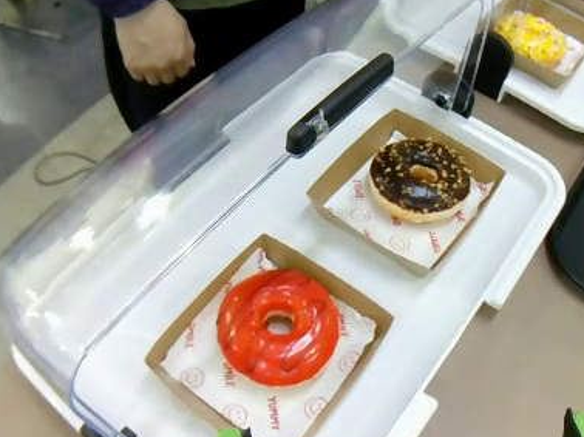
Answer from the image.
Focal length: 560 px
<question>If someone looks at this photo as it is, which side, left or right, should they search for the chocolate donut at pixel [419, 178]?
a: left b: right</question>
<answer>b</answer>
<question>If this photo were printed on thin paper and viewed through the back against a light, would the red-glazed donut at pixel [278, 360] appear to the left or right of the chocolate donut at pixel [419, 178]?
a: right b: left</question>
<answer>a</answer>
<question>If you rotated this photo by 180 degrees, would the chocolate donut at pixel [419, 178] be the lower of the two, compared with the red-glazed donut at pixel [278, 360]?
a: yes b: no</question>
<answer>a</answer>
